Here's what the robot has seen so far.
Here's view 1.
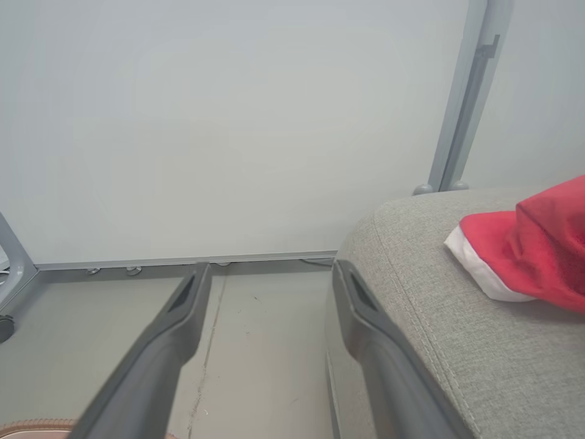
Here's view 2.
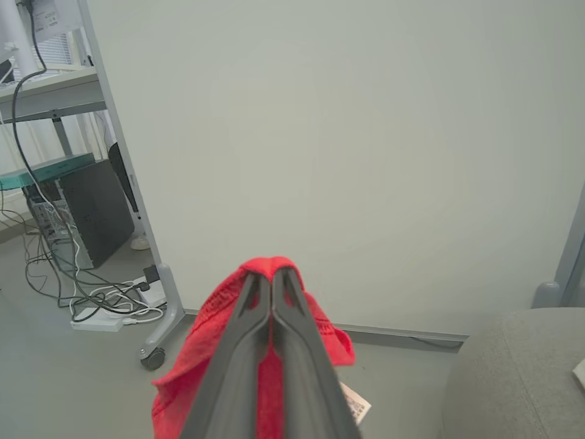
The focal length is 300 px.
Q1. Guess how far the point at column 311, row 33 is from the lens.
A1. 22.4 inches

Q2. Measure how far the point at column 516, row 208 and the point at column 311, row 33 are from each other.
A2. 20.1 inches

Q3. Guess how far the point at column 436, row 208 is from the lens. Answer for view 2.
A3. 25.2 inches

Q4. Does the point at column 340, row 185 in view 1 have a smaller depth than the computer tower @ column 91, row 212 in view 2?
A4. yes

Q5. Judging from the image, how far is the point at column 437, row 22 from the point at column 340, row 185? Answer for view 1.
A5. 12.1 inches

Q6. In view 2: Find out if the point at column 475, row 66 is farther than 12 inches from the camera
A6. yes

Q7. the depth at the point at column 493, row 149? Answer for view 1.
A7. 25.0 inches

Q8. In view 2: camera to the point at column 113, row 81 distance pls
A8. 26.7 inches

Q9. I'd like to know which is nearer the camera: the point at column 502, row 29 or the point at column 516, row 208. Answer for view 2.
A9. the point at column 502, row 29

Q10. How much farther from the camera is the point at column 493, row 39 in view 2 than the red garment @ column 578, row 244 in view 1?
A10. 13.4 inches

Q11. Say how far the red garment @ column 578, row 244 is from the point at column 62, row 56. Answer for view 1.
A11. 27.0 inches

